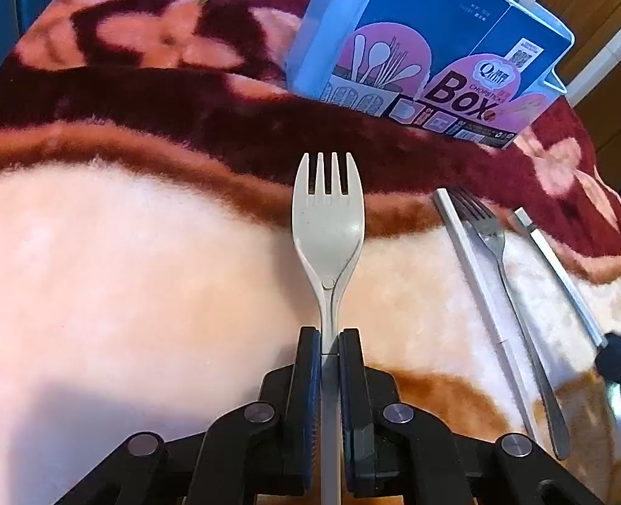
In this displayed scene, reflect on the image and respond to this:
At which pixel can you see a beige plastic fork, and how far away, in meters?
(327, 214), 0.136 meters

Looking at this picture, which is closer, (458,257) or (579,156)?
(458,257)

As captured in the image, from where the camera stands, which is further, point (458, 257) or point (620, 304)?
point (620, 304)

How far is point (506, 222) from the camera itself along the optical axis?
21.7 cm

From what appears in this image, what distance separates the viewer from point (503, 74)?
0.610 ft

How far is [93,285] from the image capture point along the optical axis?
0.409 ft

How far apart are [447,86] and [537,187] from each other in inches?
4.81

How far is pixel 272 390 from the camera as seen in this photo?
9.4 cm

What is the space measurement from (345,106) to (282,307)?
13.4 centimetres

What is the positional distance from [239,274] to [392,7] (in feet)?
0.476

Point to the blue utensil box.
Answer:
(427, 43)

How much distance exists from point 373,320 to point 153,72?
0.568 feet

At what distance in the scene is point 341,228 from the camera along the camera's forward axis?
0.133 m

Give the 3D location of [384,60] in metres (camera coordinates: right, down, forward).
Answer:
(0.039, -0.104, 0.184)

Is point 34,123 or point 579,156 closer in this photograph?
point 34,123

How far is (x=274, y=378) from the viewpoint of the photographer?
3.91 inches

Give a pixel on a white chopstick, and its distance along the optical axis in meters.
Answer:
[476,282], 0.180 meters

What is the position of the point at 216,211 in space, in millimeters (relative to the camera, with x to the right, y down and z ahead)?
(-39, -17, 154)

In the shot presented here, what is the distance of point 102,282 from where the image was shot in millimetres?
126

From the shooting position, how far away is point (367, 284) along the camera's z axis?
0.163 m

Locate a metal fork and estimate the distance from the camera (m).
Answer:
[507, 288], 0.189 m
